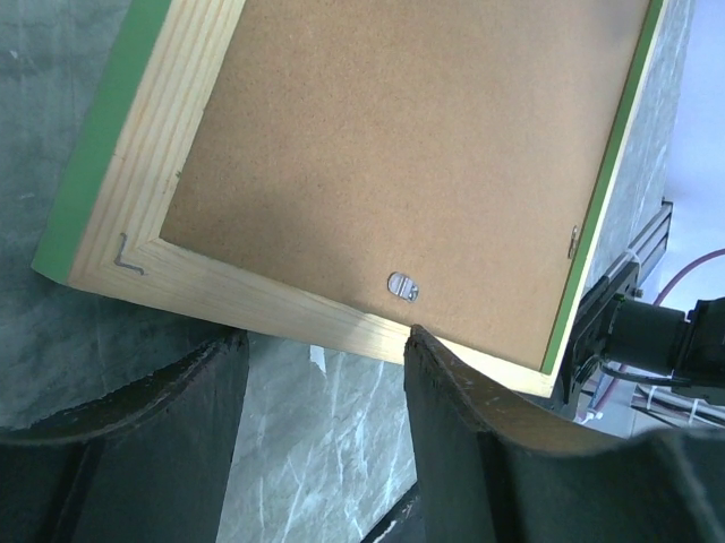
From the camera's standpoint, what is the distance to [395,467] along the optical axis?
244mm

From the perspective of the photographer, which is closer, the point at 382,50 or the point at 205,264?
the point at 205,264

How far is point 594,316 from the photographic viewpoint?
0.444 metres

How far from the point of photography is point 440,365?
106 millimetres

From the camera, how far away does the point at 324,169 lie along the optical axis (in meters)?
0.147

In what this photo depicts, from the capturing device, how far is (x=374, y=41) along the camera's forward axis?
153 millimetres

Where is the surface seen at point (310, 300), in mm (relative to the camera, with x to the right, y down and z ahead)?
(-15, 8, 143)

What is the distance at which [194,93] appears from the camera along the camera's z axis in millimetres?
105

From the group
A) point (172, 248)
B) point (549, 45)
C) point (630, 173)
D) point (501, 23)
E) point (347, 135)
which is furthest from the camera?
point (630, 173)

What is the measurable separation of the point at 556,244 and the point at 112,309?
275 millimetres

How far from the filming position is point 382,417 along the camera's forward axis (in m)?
0.225

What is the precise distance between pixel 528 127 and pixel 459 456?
21.5cm

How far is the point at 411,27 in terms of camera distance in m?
0.167

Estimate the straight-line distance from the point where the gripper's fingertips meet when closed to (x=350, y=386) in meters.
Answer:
0.060

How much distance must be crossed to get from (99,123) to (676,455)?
0.112 metres

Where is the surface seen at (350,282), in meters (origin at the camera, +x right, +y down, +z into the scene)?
(-0.004, 0.004, 0.166)

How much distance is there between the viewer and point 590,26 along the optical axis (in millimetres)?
296

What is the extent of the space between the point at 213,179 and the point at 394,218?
7.8cm

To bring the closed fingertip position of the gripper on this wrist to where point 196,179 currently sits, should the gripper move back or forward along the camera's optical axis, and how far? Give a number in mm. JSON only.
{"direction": "back", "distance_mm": 35}

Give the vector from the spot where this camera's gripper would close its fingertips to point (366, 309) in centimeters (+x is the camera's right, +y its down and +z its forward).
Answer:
(1.3, -0.5, 2.6)

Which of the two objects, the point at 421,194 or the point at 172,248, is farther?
the point at 421,194

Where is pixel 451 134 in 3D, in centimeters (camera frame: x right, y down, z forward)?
(3.5, -5.5, 19.7)

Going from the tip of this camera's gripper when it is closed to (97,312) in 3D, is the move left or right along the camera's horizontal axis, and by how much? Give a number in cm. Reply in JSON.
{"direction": "left", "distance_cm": 5.3}

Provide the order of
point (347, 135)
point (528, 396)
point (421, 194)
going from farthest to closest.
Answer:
point (528, 396), point (421, 194), point (347, 135)

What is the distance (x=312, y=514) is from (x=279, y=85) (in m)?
0.165

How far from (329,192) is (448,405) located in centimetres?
8.3

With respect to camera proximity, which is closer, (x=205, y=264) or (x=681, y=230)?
(x=205, y=264)
